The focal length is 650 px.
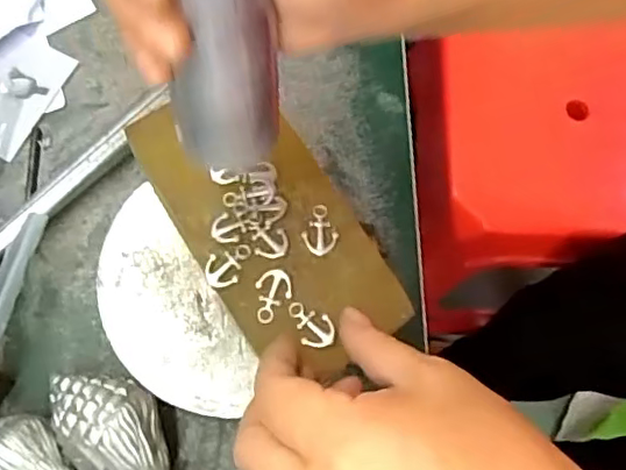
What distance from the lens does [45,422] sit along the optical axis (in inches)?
11.84

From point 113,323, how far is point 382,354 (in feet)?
0.452

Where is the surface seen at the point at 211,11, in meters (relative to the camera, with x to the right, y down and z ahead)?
(-0.030, -0.066, 0.190)

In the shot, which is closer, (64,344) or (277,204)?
(277,204)

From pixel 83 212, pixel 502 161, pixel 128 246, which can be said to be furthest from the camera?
pixel 502 161

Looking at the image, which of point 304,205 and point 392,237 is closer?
point 304,205

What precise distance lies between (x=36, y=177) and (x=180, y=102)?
0.190 meters

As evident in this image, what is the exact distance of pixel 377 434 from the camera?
20.7 centimetres

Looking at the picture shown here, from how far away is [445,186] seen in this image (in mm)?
669

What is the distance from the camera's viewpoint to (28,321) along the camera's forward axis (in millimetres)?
342

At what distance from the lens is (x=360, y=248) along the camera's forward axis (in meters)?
0.300

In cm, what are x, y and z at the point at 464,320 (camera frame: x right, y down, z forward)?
(21.4, 12.1, 93.6)

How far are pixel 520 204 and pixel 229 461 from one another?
458 mm

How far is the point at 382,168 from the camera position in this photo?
0.379 m

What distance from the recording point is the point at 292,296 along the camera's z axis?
289 millimetres

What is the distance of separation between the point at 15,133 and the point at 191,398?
191 millimetres

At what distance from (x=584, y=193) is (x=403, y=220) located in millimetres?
391

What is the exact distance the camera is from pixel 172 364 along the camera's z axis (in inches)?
12.12

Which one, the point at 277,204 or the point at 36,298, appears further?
the point at 36,298

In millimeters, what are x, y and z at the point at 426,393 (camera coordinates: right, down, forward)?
(39, 55, 226)

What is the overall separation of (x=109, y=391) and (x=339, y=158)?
0.594 feet

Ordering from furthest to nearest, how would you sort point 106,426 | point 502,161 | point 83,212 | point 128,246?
point 502,161 > point 83,212 > point 128,246 > point 106,426

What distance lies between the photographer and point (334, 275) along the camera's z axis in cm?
29.5
